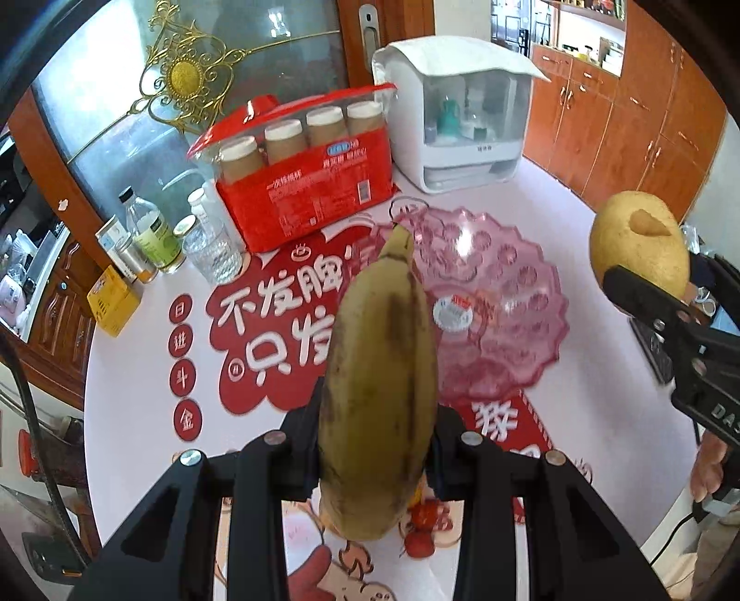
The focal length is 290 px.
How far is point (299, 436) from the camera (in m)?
0.079
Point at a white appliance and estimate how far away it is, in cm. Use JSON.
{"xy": [462, 120], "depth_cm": 38.9}
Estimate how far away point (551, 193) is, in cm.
49.6
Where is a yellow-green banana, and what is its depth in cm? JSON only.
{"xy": [381, 370], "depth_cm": 6.6}
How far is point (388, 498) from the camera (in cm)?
7.0
